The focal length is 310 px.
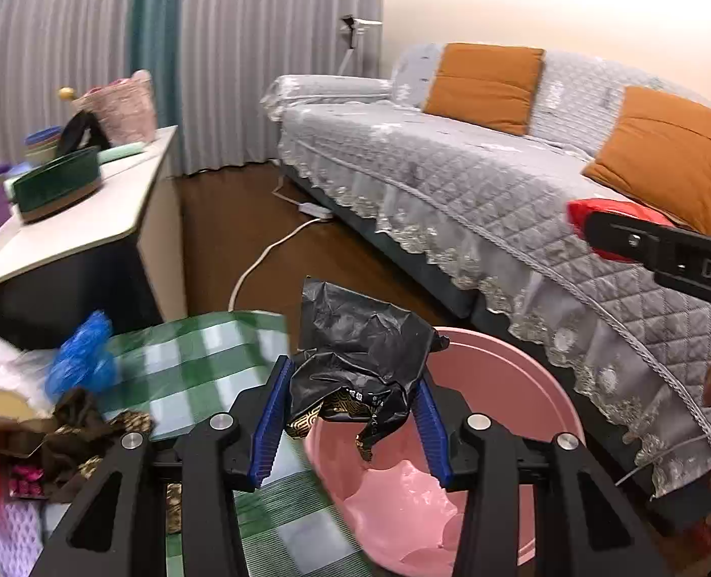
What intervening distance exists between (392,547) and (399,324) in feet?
1.375

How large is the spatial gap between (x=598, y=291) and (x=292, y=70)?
7.011ft

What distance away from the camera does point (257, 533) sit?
0.416 ft

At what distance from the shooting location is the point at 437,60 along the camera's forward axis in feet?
4.067

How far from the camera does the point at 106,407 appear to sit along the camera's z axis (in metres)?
0.173

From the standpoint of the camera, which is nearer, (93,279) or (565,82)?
(93,279)

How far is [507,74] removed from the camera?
2.891ft

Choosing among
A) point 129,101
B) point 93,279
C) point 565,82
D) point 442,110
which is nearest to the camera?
point 93,279

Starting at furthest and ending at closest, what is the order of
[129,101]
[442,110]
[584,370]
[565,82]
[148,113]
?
[442,110] > [565,82] > [148,113] > [129,101] > [584,370]

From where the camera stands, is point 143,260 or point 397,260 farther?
point 397,260

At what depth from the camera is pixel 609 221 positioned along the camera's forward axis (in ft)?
0.367

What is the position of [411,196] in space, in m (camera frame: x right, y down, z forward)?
(0.130, -0.214, 0.692)

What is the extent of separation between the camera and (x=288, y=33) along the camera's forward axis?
59.46 inches

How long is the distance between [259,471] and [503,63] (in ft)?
4.500

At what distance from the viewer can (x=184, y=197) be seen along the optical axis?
4.770 feet

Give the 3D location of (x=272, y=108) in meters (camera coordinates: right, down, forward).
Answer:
(-0.433, -0.940, 1.388)

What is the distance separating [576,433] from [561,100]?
3.793ft

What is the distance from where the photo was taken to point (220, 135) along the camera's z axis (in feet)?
5.699

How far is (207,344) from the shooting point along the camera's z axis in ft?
0.795

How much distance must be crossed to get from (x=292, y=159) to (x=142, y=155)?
948 mm

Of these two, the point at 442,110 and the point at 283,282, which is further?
the point at 442,110

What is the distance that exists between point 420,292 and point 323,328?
746mm

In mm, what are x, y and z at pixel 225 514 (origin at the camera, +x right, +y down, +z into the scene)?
(-25, 44, 45)
